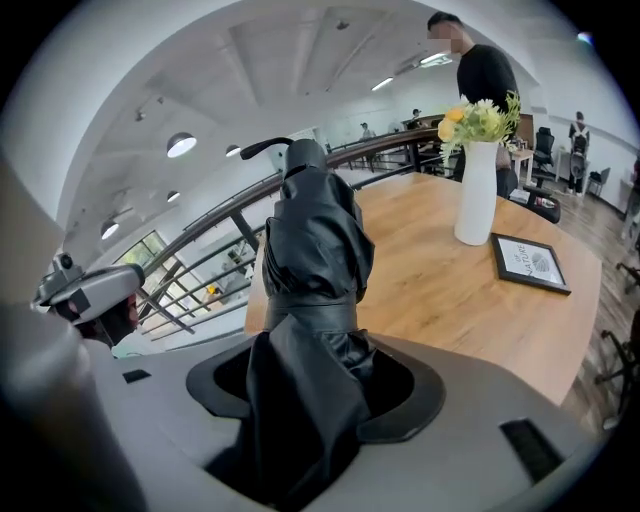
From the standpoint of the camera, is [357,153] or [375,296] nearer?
[375,296]

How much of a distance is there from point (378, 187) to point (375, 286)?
67.2 cm

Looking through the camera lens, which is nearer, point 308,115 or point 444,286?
point 444,286

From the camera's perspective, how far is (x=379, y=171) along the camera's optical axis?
12.051 ft

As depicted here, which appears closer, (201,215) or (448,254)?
(448,254)

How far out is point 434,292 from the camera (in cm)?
24.9

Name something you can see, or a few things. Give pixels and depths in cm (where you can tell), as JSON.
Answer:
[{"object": "umbrella", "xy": [311, 249]}, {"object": "table", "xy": [441, 290], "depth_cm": 24.6}]

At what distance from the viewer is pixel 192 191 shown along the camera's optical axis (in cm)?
481.8

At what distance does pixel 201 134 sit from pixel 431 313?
658.6 cm

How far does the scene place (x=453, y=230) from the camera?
34.6cm

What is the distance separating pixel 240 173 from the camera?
5319 mm

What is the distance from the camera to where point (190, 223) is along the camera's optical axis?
5.506m

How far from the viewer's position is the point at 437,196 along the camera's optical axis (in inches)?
20.01

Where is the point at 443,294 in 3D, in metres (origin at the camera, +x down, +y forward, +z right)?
(0.074, 0.238, 0.237)

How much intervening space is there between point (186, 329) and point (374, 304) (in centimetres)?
207.8

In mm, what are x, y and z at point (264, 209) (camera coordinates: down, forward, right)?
(-1980, 6079, -2339)

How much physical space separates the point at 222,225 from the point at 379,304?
7469 millimetres

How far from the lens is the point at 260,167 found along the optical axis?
18.132 ft
